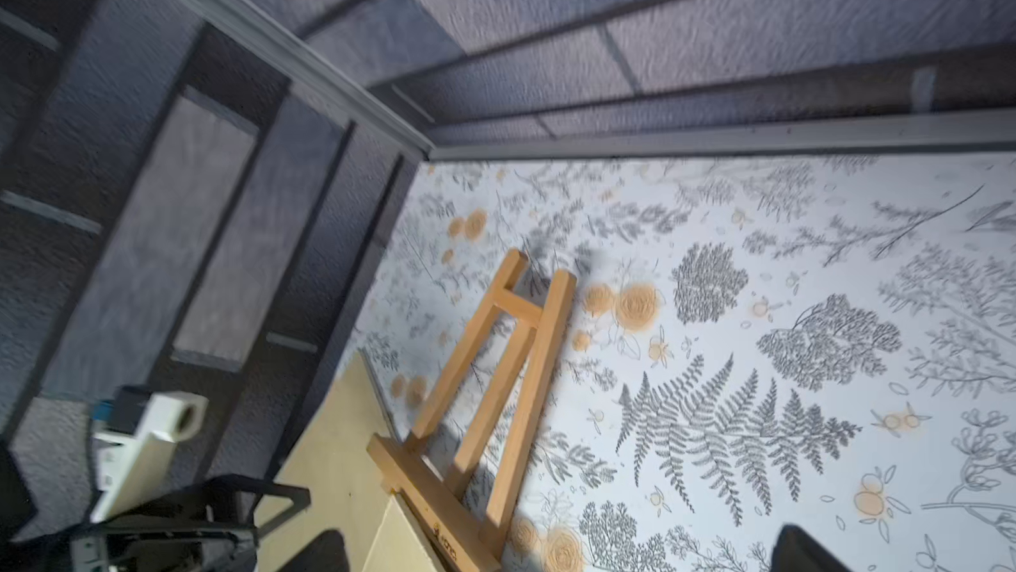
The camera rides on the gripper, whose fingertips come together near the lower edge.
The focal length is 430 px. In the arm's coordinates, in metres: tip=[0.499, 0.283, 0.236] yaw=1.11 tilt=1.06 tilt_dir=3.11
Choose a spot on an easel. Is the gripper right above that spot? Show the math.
Easel: at (467, 539)
Going straight down, the gripper lands at: (777, 540)
Error right in the image: about -0.229 m
Error up in the image: about -0.003 m
Image right, in the arm's axes = (cos(yaw), sin(yaw)) = (cos(1.11), sin(1.11)) = (0.445, 0.896)
Image up, in the arm's axes = (-sin(yaw), cos(yaw)) = (-0.896, 0.445)
Move = error right * image right + error up * image up = -0.229 * (0.445, 0.896) + (-0.003) * (-0.896, 0.445) = (-0.099, -0.207) m
Goal = tip + move = (0.499, 0.283) + (-0.099, -0.207) = (0.400, 0.076) m
Distance to move = sqrt((-0.099)^2 + (-0.207)^2) = 0.229 m
Lined up (within 0.02 m)? 0.229 >= 0.02, so no
